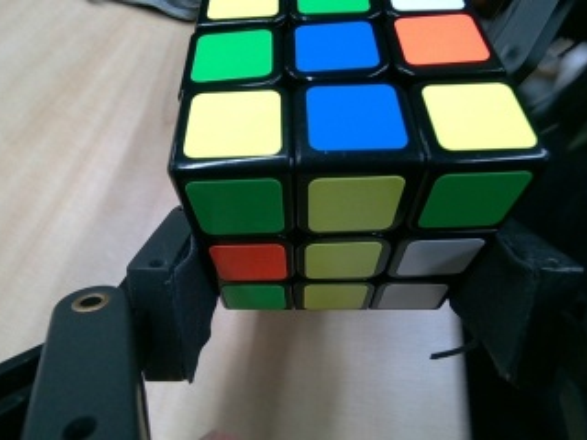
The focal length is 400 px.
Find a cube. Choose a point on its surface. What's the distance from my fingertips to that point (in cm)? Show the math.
Where the fingertips would meet: at (327, 227), depth ≈ 11.2 cm
Cube: at (343, 156), depth ≈ 5.8 cm
Ahead = object depth - fingertip depth = 5.8 - 11.2 = -5.4 cm
Right of the fingertips ≈ -0.2 cm
Down from the fingertips ≈ -1.1 cm
Distance = √(ahead² + right² + down²) = √((-5.4)² + (-0.2)² + (-1.1)²) = 5.5 cm
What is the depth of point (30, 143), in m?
0.165
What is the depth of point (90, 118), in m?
0.177
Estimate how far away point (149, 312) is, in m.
0.070
